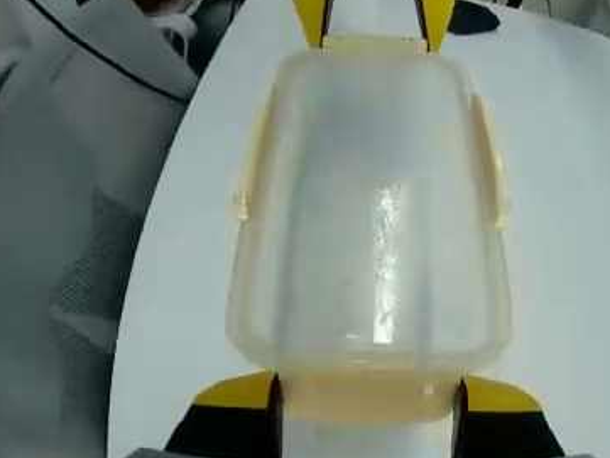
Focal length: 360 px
camera proximity point [156, 61] vs the yellow latch at [369, 401] = The yellow latch at [369, 401].
measured depth of point [310, 24] = 7.3 inches.
lens-to-point [509, 29] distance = 16.2 inches.
depth of point [445, 0] = 6.3 inches.
greater camera distance (point [97, 291], point [200, 44]) = Point [200, 44].
depth at point [220, 323] = 10.6 inches.
